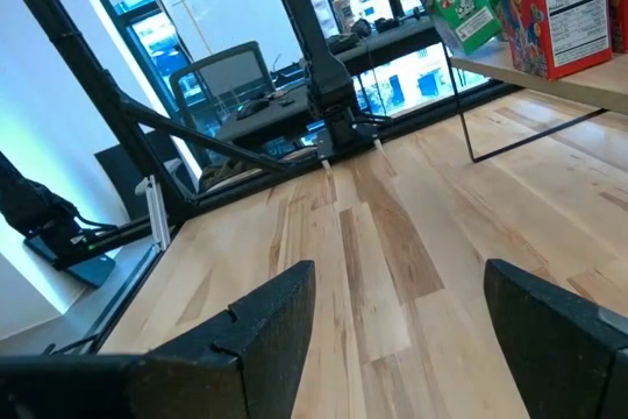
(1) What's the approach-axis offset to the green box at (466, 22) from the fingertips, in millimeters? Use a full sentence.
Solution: Moving straight along its axis, the tool tip reaches the level of the green box at (466, 22) after 326 mm.
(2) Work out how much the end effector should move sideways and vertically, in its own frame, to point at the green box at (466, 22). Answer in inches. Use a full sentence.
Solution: The in-plane displacement from the gripper axis to the green box at (466, 22) amounts to 3.4 in right and 3.9 in up.
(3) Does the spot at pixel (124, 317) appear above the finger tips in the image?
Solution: No.
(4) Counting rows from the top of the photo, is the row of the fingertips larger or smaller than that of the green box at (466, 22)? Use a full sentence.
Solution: The row number is larger for the fingertips.
